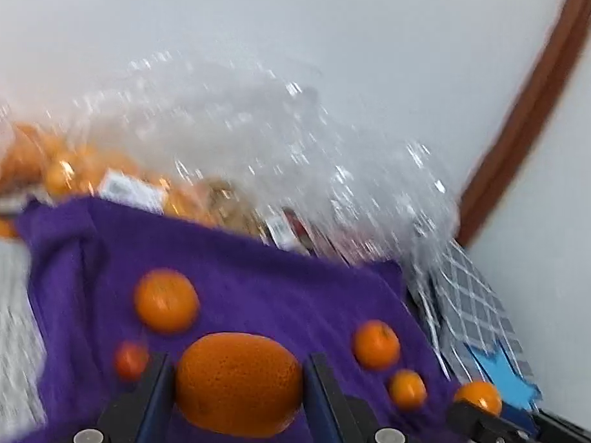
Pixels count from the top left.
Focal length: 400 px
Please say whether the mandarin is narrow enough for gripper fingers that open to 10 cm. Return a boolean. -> True
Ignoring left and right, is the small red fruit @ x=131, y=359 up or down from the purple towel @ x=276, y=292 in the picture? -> Down
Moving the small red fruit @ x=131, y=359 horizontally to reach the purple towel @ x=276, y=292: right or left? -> Right
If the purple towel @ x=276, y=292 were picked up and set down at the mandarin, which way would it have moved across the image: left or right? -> Left
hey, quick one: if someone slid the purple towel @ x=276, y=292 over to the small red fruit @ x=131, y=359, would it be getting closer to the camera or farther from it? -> Closer
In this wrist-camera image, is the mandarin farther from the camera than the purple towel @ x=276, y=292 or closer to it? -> Closer
